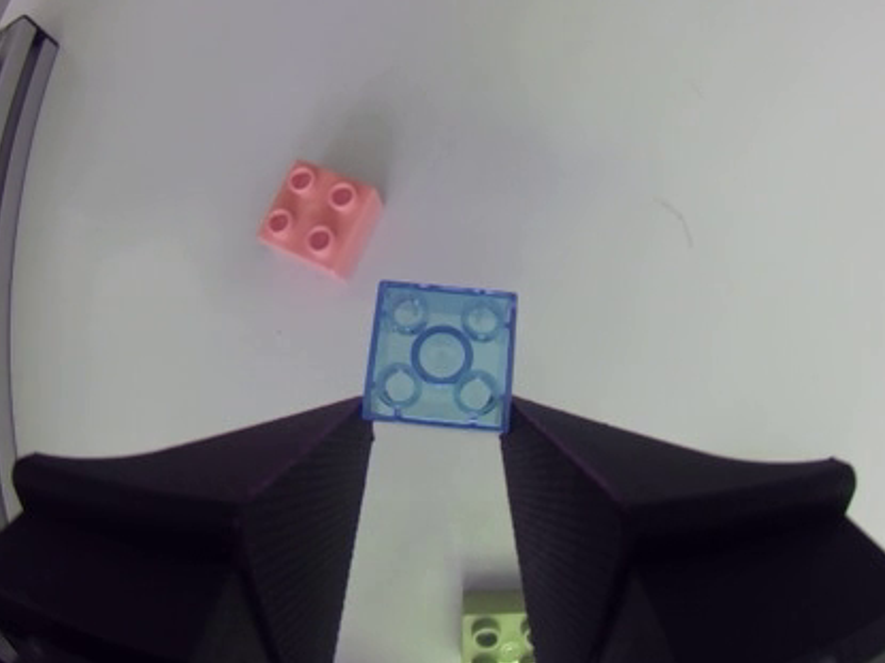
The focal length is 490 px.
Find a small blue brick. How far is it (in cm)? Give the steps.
Location: (444, 354)
Edges: (370, 350), (512, 362)
Size in pixels = √((512 - 370)² + (362 - 350)²) = 143 px
True size ≈ 3.0 cm
Distance = focal length × true size / size in pixels = 490 × 3.0 / 143 = 10.3 cm
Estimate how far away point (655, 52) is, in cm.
18.3
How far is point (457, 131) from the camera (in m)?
0.178
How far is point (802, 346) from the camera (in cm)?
15.5
